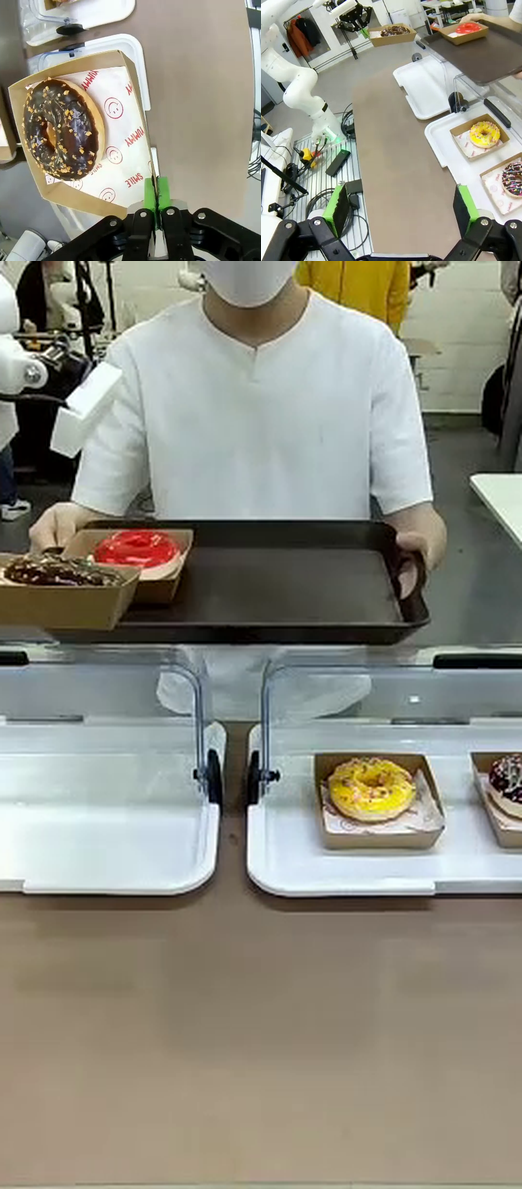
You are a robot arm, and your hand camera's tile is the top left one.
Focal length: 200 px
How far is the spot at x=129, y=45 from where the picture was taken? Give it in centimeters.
40.6 centimeters from the camera.
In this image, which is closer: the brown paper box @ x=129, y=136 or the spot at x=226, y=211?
The brown paper box @ x=129, y=136.
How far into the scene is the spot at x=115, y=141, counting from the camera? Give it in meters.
I'd estimate 0.153 meters.
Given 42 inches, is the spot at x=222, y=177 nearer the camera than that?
Yes
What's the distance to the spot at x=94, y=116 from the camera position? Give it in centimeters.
I'd estimate 14.4 centimeters.
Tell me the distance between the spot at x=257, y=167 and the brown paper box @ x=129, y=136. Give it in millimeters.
About 634 millimeters.
